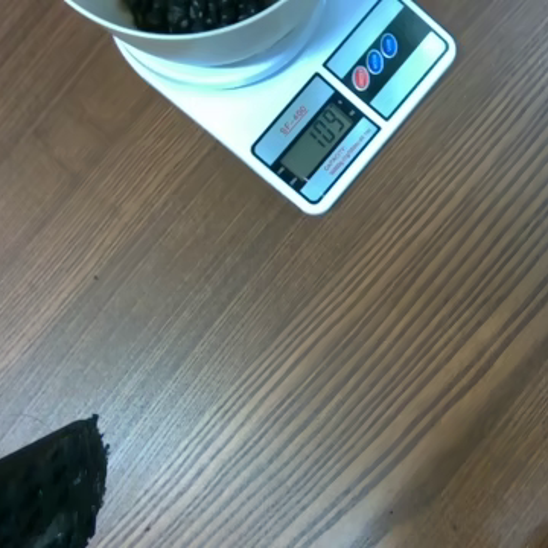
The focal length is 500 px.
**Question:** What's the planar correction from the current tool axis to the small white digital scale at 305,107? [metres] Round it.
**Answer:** To center the small white digital scale at 305,107 on the tool axis, the gripper moves 0.03 m left and 0.03 m up.

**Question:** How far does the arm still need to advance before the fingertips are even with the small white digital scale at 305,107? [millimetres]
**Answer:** Ignoring sideways offset, the small white digital scale at 305,107 is ahead of the fingertips along the gripper's pointing direction by 261 mm.

